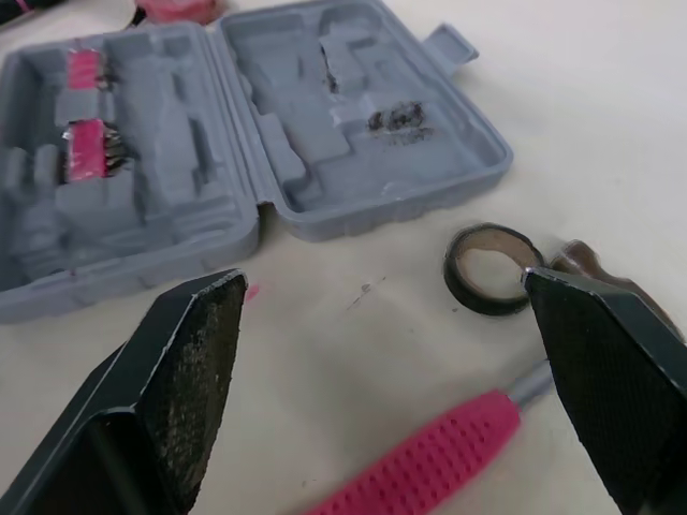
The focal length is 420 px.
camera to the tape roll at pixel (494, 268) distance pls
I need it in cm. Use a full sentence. From the viewpoint of this photo, the tape roll at pixel (494, 268) is 18.5 cm away.
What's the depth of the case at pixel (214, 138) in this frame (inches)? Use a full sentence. The depth of the case at pixel (214, 138) is 8.3 in.
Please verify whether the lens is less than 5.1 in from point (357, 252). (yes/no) No
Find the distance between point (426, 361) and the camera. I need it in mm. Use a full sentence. The distance from the camera to point (426, 361) is 159 mm.
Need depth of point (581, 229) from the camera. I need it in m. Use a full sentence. The depth of point (581, 229) is 0.193 m.
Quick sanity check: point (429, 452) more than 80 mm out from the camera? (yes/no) Yes
